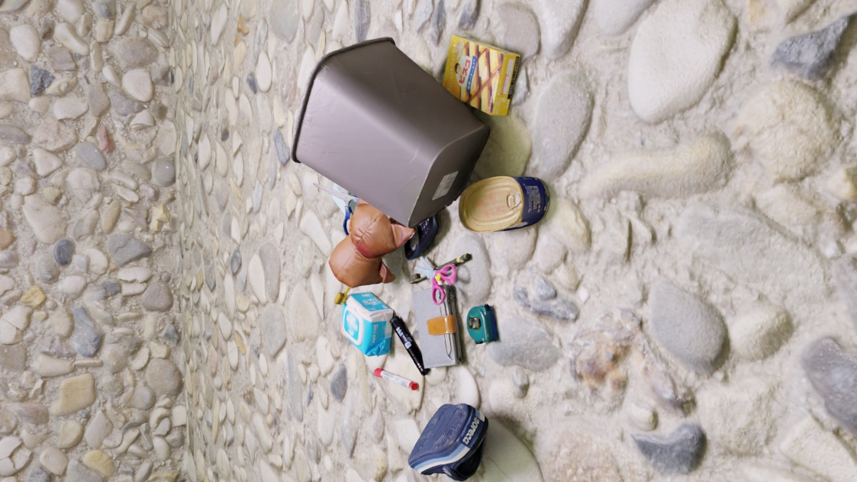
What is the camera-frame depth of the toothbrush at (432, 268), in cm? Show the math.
Edges: (409, 277), (471, 254)
Physical span parallel to the image plane ≈ 10.9 cm
Span in the image = √((471 - 409)² + (277 - 254)²) = 66 px
Focal length ≈ 700 px
Distance from the camera = focal length × physical span / span in the image = 700 × 10.9 / 66 = 115.6 cm
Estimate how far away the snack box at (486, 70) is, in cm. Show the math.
Edges: (445, 65), (515, 81)
Physical span parallel to the image plane ≈ 10.4 cm
Span in the image = √((515 - 445)² + (81 - 65)²) = 72 px
Distance from the camera = focal length × physical span / span in the image = 700 × 10.4 / 72 = 101.1 cm
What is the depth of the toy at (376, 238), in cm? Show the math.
Edges: (386, 214), (348, 287)
Physical span parallel to the image plane ≈ 14.3 cm
Span in the image = √((386 - 348)² + (287 - 214)²) = 82 px
Distance from the camera = focal length × physical span / span in the image = 700 × 14.3 / 82 = 122.1 cm
